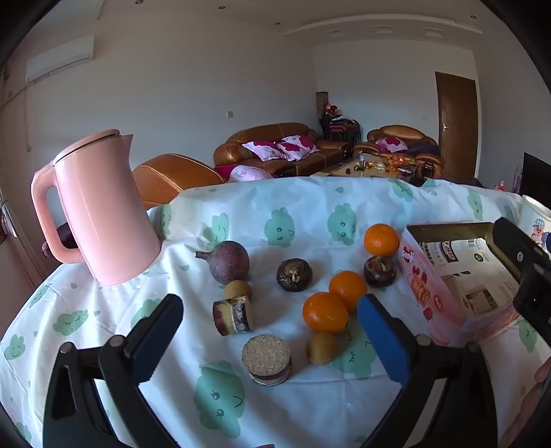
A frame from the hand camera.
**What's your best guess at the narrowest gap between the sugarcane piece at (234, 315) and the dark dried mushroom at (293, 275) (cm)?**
5

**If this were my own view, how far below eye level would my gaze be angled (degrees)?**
28

